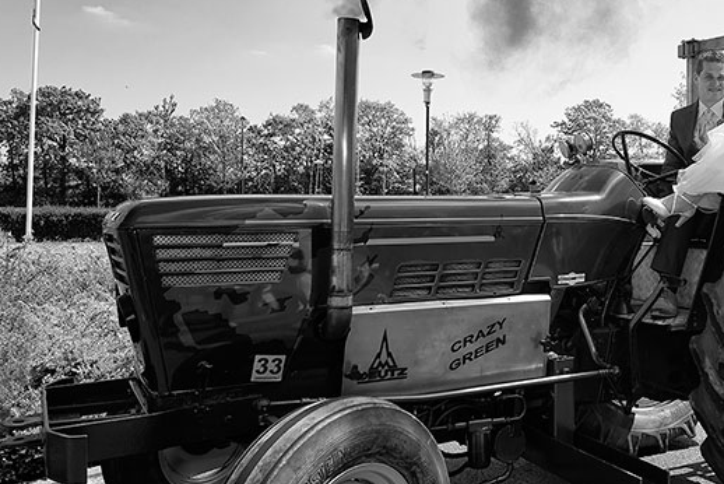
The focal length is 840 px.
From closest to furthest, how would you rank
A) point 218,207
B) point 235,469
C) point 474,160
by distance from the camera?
point 235,469 < point 218,207 < point 474,160

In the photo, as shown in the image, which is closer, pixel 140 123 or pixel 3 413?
pixel 3 413

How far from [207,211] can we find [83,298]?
572 centimetres

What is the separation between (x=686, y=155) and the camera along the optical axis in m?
4.35

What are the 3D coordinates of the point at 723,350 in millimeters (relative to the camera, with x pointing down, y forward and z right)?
(424, 3136, 1409)

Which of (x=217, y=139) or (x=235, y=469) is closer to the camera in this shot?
(x=235, y=469)

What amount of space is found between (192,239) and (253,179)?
34474 millimetres

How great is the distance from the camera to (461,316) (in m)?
3.20

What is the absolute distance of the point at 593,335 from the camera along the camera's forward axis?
3.70 meters

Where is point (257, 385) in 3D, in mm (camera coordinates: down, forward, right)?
(499, 3064, -349)

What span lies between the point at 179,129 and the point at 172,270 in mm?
42107

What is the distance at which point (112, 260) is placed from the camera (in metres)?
3.28

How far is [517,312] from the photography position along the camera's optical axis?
332 cm

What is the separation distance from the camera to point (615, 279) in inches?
146

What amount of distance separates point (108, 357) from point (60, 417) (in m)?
2.70

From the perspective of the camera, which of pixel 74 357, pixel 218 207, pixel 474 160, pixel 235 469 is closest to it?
pixel 235 469

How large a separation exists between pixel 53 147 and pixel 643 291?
45.1 metres

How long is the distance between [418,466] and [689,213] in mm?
1691

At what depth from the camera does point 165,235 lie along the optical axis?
2834 mm

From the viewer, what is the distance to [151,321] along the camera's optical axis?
2.91 metres

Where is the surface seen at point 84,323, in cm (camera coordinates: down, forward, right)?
(62, 696, -210)

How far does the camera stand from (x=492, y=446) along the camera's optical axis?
350 centimetres

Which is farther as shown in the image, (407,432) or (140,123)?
(140,123)
